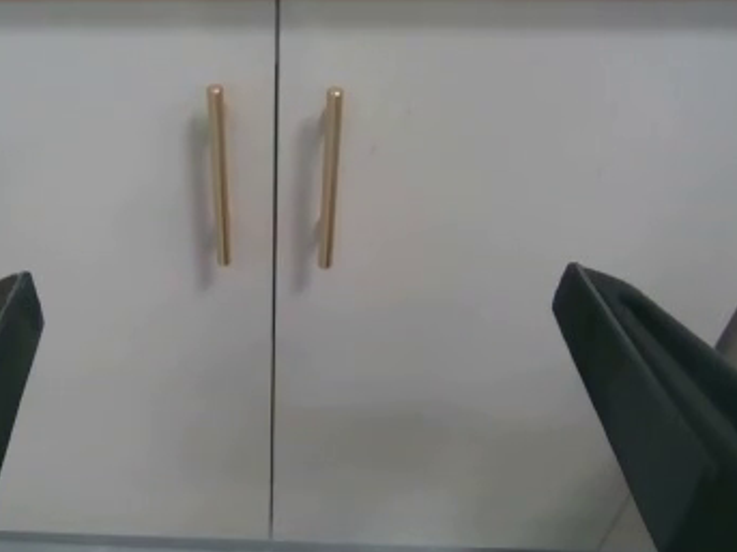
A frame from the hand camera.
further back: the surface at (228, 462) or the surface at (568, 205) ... The surface at (228, 462)
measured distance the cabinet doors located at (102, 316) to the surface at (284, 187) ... 208 millimetres
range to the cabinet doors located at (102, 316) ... 591 millimetres
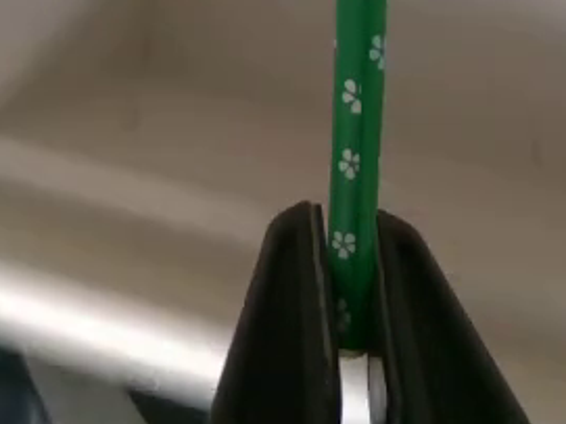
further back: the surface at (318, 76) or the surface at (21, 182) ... The surface at (318, 76)
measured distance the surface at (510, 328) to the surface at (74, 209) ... 134 millimetres
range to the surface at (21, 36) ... 226 millimetres
